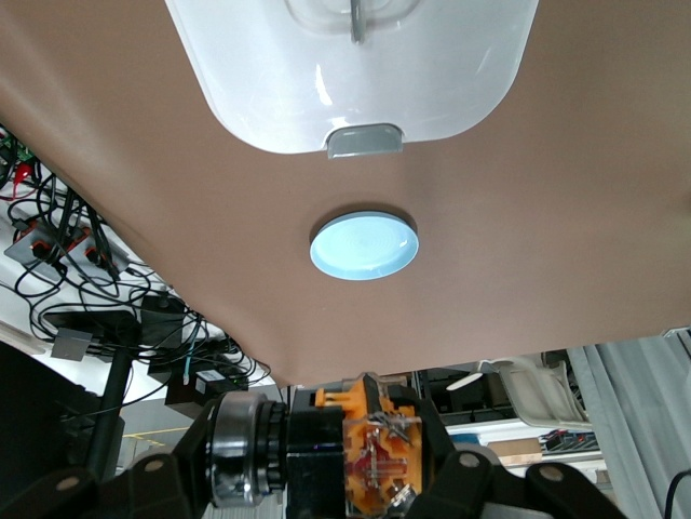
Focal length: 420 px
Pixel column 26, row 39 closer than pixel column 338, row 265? yes
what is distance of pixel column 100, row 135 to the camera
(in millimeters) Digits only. 512
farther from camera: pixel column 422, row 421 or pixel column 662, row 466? pixel column 662, row 466
